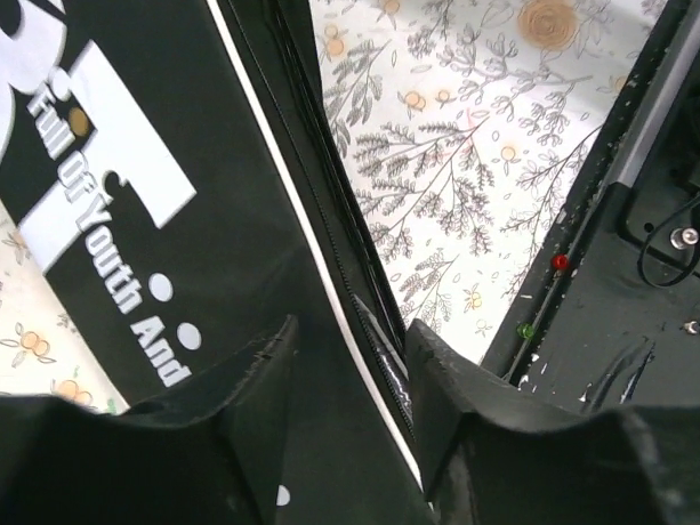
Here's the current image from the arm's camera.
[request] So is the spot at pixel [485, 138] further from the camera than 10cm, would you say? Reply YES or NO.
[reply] YES
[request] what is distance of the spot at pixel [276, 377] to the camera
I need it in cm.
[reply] 12.0cm
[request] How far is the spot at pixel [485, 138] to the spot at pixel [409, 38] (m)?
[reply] 0.083m
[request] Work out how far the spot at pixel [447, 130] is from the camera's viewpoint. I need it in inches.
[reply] 11.0in
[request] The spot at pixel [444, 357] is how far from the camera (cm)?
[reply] 10.6cm
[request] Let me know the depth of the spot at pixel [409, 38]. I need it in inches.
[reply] 11.4in
